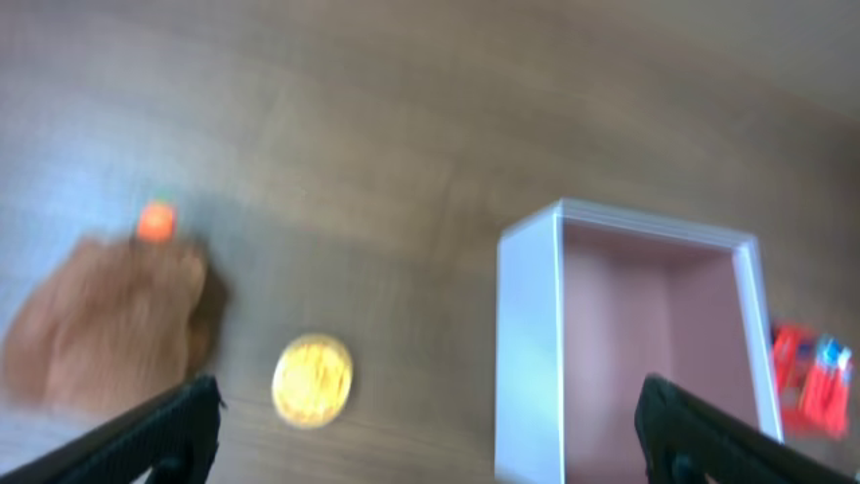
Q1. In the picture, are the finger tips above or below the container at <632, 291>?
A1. below

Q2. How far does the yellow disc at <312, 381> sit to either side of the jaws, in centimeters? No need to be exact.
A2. left 8 centimeters

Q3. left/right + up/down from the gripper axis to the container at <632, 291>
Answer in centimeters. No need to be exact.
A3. right 20 centimeters and down 16 centimeters

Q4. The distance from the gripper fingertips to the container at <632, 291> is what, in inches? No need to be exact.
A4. 15 inches

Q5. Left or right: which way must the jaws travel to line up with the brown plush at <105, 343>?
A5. left

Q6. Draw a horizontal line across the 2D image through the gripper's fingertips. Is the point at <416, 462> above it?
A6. no

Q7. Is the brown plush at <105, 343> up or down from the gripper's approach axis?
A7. down

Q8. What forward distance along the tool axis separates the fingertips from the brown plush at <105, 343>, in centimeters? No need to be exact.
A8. 10 centimeters

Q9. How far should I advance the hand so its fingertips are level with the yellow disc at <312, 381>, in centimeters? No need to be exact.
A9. 15 centimeters

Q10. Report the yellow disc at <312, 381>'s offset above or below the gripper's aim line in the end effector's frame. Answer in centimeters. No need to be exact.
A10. down 14 centimeters

